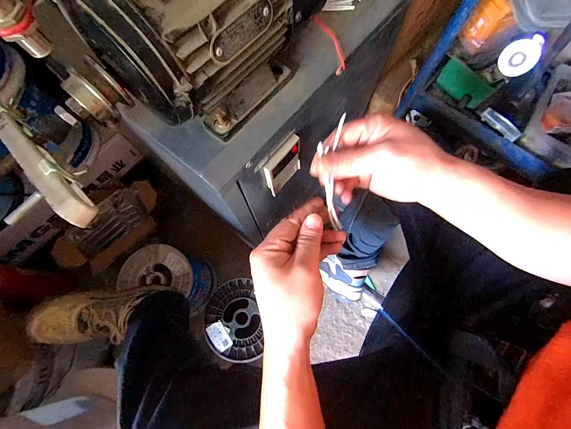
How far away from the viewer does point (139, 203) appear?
2.766 feet

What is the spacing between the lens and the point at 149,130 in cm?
31.5

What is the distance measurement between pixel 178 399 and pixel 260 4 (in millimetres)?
380

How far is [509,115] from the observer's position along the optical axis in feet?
1.962

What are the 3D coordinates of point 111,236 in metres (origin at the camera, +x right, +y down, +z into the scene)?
(-0.520, 0.064, 0.808)

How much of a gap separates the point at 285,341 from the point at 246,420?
0.109m

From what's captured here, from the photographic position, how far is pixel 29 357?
59.3 cm

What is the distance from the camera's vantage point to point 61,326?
1.676 ft

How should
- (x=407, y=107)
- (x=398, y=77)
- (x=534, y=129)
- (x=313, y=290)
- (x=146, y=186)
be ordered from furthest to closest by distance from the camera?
(x=146, y=186) → (x=398, y=77) → (x=407, y=107) → (x=534, y=129) → (x=313, y=290)

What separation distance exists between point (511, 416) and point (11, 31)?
1.678ft

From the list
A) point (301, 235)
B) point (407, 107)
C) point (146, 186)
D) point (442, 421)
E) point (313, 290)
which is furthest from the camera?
point (146, 186)

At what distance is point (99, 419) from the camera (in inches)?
21.05

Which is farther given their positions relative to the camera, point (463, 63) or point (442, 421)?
point (463, 63)

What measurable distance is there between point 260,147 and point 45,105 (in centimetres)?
54.5

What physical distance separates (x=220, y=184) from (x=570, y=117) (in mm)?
634

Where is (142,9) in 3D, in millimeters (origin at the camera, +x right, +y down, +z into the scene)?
(-106, -151, 200)

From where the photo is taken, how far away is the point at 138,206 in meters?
0.840

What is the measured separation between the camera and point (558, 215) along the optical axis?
0.878 feet

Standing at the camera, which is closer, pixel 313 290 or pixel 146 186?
pixel 313 290

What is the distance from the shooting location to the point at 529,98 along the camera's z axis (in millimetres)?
567

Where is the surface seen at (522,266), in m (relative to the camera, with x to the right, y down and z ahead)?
(0.267, 0.059, 0.304)

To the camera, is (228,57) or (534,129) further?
(534,129)

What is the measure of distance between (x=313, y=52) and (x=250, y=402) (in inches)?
17.16
